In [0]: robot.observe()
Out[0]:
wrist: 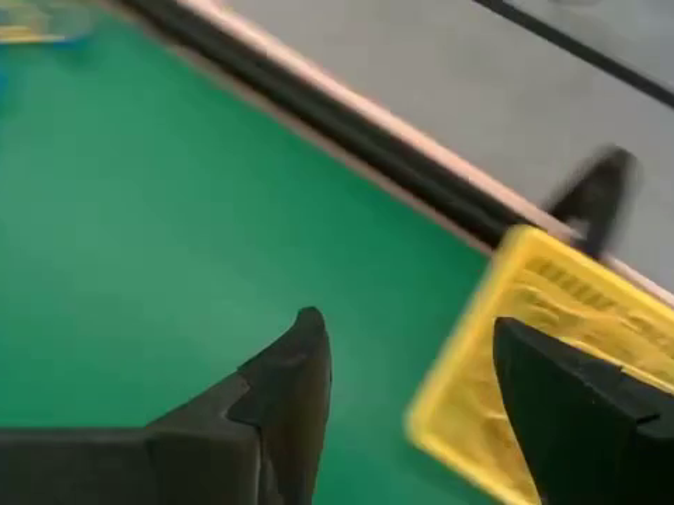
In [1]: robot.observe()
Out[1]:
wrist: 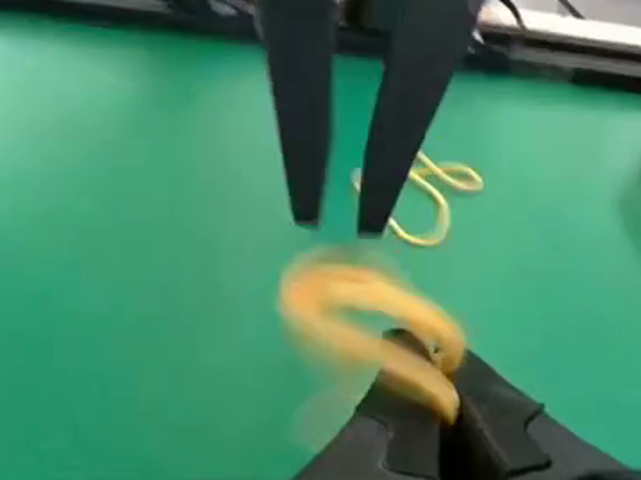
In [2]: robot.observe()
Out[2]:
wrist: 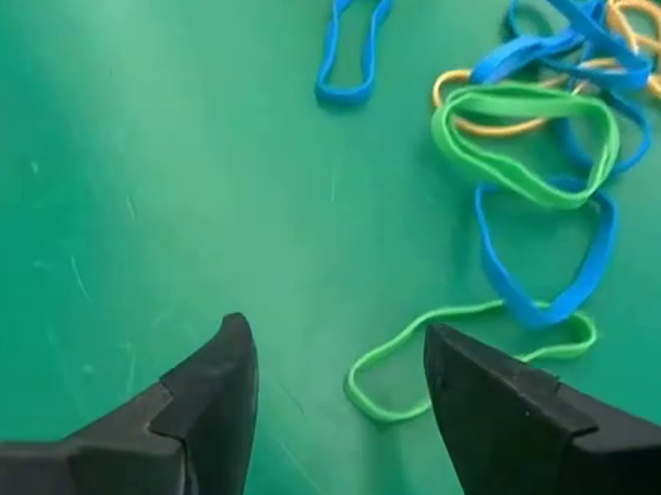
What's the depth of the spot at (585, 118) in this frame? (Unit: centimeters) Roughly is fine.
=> about 19 centimeters
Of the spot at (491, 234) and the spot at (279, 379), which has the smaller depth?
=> the spot at (279, 379)
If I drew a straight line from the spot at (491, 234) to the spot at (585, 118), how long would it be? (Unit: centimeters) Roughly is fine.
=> about 6 centimeters
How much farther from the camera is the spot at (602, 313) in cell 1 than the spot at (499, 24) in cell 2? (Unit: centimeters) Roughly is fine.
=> 4 centimeters
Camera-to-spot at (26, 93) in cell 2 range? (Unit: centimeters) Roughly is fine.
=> about 18 centimeters
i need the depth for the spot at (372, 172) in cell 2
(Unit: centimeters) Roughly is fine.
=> about 18 centimeters
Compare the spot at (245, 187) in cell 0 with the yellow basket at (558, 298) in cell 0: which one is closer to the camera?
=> the yellow basket at (558, 298) in cell 0
